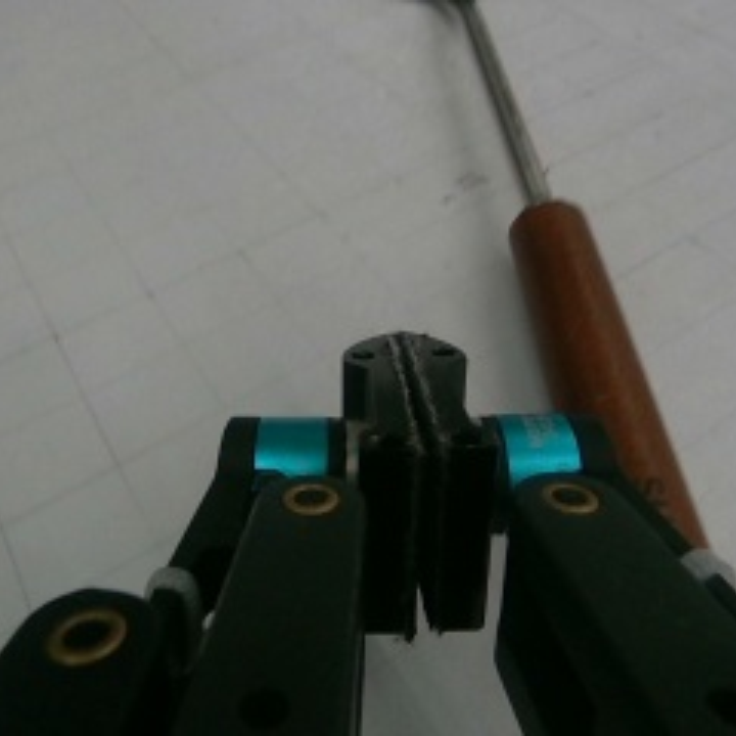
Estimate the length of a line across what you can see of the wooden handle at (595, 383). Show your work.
Actual size ≈ 1.8 cm
Edges: (552, 400), (638, 367)
Apparent size = √((638 - 552)² + (400 - 367)²) = 92 px
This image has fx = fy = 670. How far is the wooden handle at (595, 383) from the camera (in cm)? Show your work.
Depth = focal length · actual size / apparent size = 670 · 1.8 / 92 = 13.1 cm
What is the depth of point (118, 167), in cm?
19.1
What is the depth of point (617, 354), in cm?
13.3
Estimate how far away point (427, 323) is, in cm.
15.2
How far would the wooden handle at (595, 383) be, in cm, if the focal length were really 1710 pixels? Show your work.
Depth = focal length · actual size / apparent size = 1710 · 1.8 / 92 = 33.5 cm
